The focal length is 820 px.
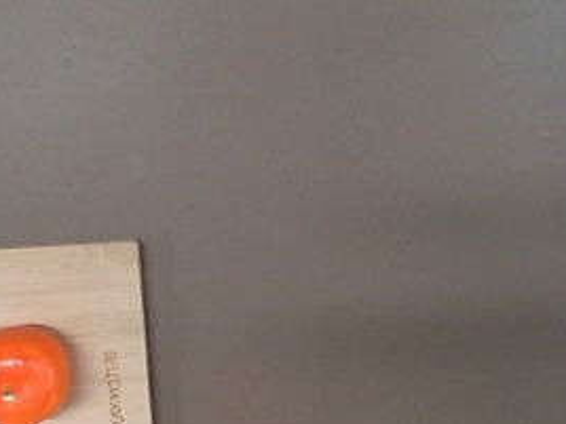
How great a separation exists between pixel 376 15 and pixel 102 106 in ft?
0.701

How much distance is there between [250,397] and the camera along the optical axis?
2.106ft

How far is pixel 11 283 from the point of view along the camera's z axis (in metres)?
0.605

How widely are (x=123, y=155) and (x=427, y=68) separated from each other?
23.6 cm

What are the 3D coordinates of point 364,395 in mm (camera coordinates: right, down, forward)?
(63, 146, 649)

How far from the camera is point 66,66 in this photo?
0.605 meters

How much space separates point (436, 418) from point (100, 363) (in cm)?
26.9

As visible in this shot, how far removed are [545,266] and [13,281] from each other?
40.8 cm

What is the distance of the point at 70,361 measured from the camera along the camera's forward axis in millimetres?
615

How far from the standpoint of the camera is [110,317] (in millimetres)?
613

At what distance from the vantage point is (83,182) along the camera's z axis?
615mm

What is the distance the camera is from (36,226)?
61.5 cm

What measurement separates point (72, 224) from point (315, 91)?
20.9 centimetres

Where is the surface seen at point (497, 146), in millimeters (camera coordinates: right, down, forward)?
(159, -48, 638)

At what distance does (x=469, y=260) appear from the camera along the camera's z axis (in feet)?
2.116

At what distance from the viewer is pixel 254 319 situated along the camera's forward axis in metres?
0.636

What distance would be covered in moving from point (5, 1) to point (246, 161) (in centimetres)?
21.4

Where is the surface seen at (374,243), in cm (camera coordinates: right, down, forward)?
(6.9, 2.5, 63.8)
